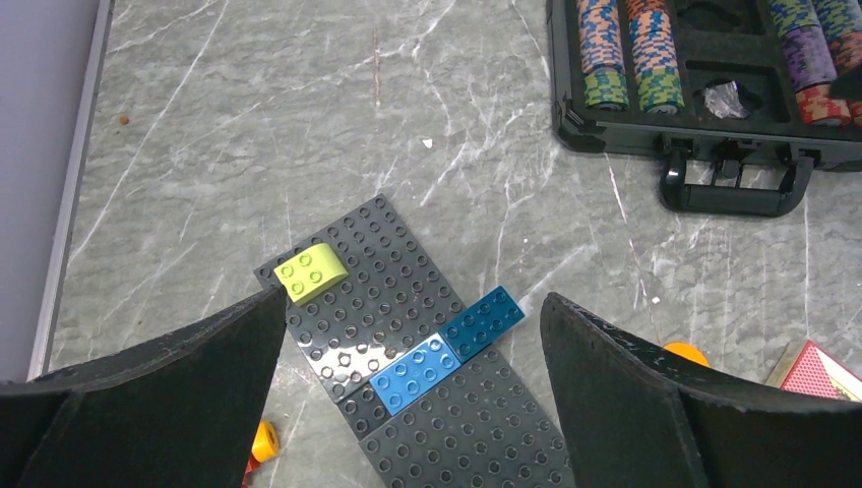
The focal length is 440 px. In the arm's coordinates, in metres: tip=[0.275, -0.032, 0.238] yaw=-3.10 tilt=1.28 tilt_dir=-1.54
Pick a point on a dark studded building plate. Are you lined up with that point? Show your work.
Dark studded building plate: at (378, 312)
Spot straight below the gripper: (405, 369)
Error right in the picture: about -0.023 m
Error up in the picture: about 0.045 m
Picture right, in the arm's axes = (cos(yaw), sin(yaw)) = (cos(-3.10), sin(-3.10)) = (-0.999, -0.042)
Picture up, in the arm's axes = (-sin(yaw), cos(yaw)) = (0.042, -0.999)
Move = error right * picture right + error up * picture up = -0.023 * (-0.999, -0.042) + 0.045 * (0.042, -0.999) = (0.025, -0.044) m
Goal = tip + move = (0.275, -0.032) + (0.025, -0.044) = (0.300, -0.076) m
Length of the move = sqrt(0.025^2 + (-0.044)^2) = 0.051 m
Lined up (within 0.02 m)? 0.051 >= 0.02, so no
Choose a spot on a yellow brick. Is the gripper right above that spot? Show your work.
Yellow brick: at (312, 269)
Spot straight below the gripper: (405, 369)
Error right in the picture: about -0.075 m
Error up in the picture: about 0.072 m
Picture right, in the arm's axes = (cos(yaw), sin(yaw)) = (cos(-3.10), sin(-3.10)) = (-0.999, -0.042)
Picture up, in the arm's axes = (-sin(yaw), cos(yaw)) = (0.042, -0.999)
Move = error right * picture right + error up * picture up = -0.075 * (-0.999, -0.042) + 0.072 * (0.042, -0.999) = (0.078, -0.069) m
Goal = tip + move = (0.275, -0.032) + (0.078, -0.069) = (0.353, -0.101) m
Length of the move = sqrt(0.078^2 + (-0.069)^2) = 0.104 m
Lined up (within 0.02 m)? 0.104 >= 0.02, so no
